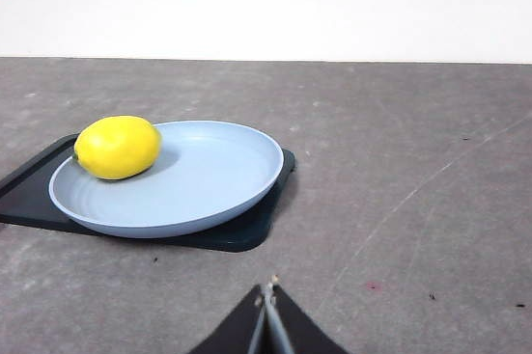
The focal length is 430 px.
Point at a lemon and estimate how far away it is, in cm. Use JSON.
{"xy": [119, 146], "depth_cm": 37.9}
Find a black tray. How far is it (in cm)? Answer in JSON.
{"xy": [17, 188], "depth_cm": 41.4}
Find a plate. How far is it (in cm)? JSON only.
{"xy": [211, 179], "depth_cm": 40.3}
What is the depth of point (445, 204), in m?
0.369
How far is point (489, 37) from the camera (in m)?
0.676
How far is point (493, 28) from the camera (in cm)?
66.8
